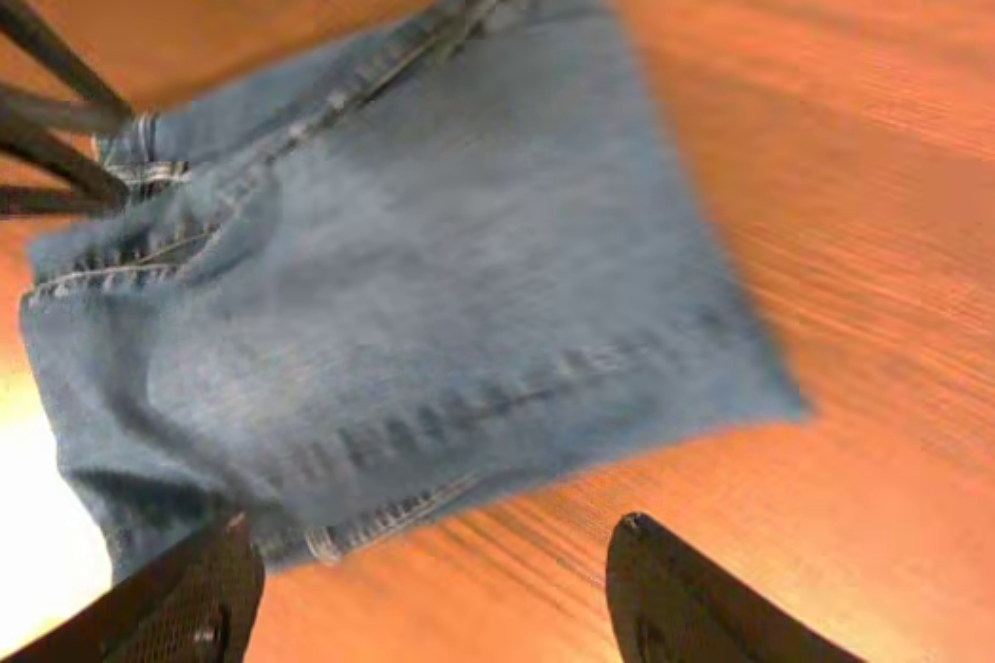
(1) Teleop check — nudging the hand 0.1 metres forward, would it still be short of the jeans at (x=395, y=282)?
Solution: yes
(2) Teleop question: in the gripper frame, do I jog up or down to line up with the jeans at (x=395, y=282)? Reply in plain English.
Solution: Shift down.
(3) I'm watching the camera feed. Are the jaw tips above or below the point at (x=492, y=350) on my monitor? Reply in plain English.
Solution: In the shot, the jaw tips are below the point at (x=492, y=350).
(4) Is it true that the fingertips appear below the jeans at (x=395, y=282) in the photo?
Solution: Yes.
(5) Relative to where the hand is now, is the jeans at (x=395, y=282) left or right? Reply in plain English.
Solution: Left.
